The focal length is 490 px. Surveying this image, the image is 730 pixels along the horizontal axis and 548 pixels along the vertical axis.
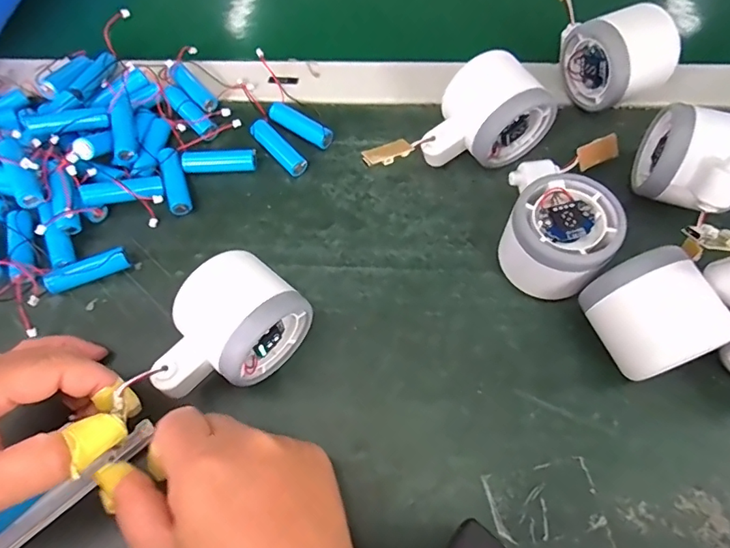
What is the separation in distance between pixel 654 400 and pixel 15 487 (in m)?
0.32

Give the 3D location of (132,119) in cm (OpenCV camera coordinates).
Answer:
(-16.8, -11.2, 35.6)

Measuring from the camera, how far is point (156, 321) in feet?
1.02

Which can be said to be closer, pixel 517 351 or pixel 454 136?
pixel 517 351

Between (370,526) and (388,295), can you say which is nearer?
(370,526)

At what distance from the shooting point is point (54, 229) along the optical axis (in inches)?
12.15

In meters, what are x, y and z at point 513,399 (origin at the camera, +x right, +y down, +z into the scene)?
(0.084, 0.071, 0.278)

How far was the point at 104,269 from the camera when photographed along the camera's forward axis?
0.31m

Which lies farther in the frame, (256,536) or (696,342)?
(696,342)

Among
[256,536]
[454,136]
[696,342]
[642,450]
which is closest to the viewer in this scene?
[256,536]

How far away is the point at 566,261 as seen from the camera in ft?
0.86

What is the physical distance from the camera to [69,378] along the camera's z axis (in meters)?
0.23

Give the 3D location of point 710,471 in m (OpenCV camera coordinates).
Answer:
(0.182, 0.104, 0.259)

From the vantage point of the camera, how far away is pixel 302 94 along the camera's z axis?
15.09 inches

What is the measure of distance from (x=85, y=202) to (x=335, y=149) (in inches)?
6.68

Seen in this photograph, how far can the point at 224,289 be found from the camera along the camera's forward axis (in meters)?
0.27

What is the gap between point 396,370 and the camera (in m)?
0.29

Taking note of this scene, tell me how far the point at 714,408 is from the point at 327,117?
12.34 inches

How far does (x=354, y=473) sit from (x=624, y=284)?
0.565ft

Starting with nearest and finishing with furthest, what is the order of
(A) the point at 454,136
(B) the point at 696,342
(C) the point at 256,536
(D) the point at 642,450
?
(C) the point at 256,536 < (B) the point at 696,342 < (D) the point at 642,450 < (A) the point at 454,136

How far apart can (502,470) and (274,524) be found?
130 mm

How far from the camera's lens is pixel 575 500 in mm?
256

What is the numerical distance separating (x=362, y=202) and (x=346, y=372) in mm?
119
